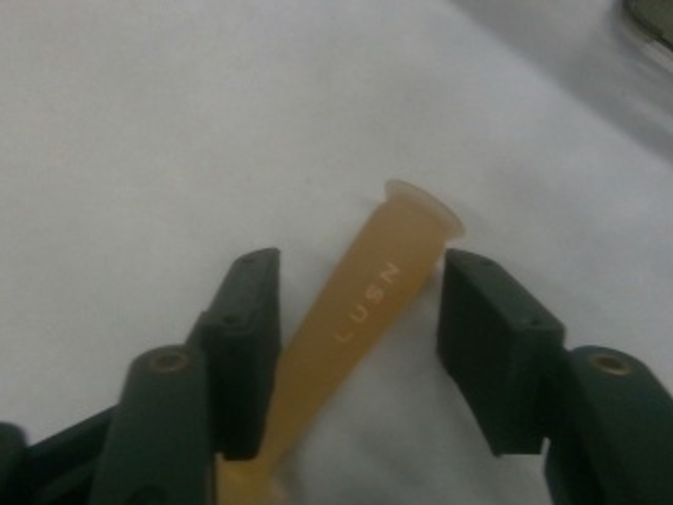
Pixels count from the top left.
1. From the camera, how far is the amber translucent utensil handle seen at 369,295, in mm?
Its depth is about 108 millimeters.
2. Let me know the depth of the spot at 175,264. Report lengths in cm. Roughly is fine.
I'd say 11 centimeters.
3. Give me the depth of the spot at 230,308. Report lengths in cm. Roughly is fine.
Close to 7 centimeters.
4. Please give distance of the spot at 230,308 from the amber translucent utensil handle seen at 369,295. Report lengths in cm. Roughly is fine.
I get 4 centimeters.
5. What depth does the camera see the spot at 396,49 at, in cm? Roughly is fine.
About 12 centimeters from the camera.
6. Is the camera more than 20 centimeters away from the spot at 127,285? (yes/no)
No
